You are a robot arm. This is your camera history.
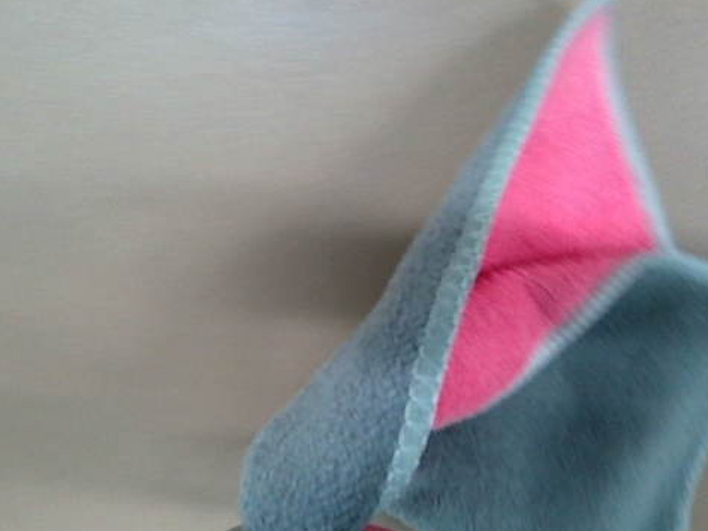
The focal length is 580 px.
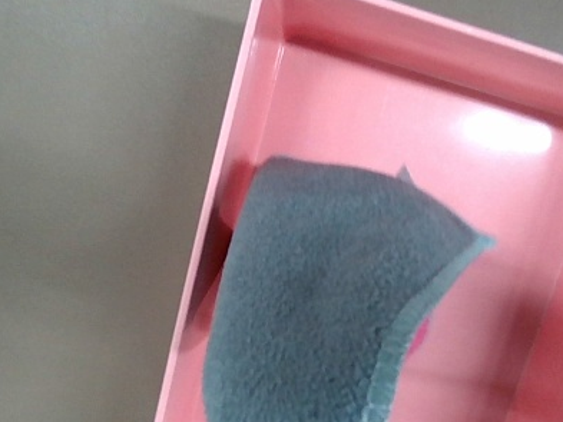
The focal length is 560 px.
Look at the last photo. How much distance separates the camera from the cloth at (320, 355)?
4.9 inches
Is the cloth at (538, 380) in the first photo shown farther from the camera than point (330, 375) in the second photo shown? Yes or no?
yes
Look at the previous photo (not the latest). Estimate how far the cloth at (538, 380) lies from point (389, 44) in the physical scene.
4.7 inches
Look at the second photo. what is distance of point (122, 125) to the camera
14.0 inches
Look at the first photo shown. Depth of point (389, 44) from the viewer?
7.0 inches
